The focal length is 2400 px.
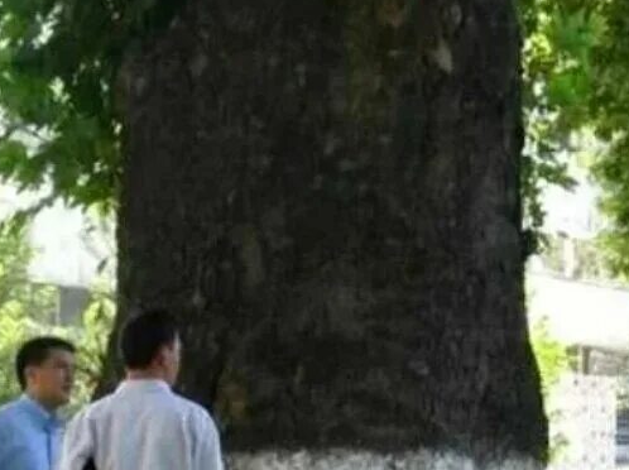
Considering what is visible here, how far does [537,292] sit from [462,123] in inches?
1714

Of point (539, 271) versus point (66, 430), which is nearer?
point (66, 430)

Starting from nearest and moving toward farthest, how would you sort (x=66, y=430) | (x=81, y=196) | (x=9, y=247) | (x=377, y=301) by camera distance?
(x=66, y=430)
(x=377, y=301)
(x=81, y=196)
(x=9, y=247)

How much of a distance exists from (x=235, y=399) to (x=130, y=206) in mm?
940

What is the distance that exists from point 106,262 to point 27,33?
104 inches

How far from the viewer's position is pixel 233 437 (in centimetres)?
903

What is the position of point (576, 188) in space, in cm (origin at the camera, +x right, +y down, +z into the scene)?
(131, -23, 1201)

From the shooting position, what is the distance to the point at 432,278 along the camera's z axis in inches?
355

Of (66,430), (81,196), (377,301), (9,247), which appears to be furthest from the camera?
(9,247)

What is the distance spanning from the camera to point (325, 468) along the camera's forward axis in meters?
8.89

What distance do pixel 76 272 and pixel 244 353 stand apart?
43987 millimetres

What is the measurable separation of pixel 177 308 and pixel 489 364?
3.99 ft

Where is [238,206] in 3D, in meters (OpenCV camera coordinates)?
(-0.29, -0.11, 9.09)

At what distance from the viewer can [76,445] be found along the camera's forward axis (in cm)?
722

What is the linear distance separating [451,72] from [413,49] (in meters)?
0.18

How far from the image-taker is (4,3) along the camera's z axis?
9.68 meters

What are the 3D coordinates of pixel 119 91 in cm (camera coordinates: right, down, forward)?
(-79, -58, 971)

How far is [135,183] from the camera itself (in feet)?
30.9

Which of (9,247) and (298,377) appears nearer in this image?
(298,377)

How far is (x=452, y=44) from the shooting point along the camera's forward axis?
920 centimetres

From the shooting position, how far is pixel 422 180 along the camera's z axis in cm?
902

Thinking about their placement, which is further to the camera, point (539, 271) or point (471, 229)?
point (539, 271)

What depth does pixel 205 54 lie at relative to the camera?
30.4ft
